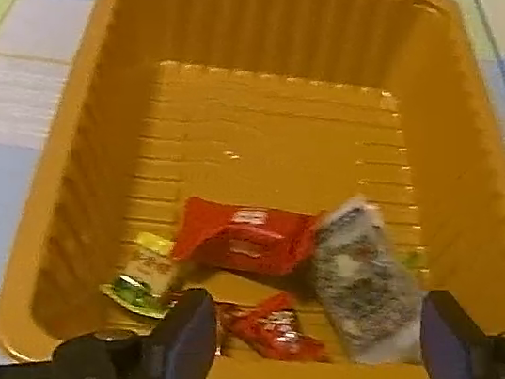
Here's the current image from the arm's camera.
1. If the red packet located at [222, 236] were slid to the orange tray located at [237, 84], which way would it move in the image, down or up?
up
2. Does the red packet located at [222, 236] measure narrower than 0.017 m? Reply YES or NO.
NO
